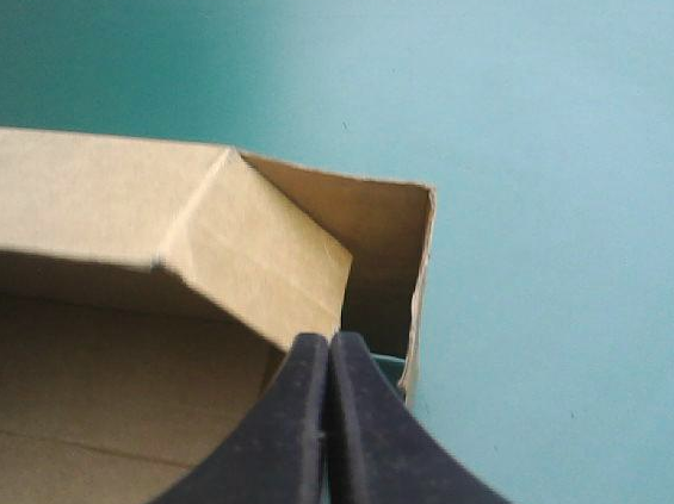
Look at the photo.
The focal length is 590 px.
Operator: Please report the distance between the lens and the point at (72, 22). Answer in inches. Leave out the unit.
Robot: 25.8
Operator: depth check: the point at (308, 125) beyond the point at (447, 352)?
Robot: yes
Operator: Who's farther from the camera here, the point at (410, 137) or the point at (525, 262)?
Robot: point at (410, 137)
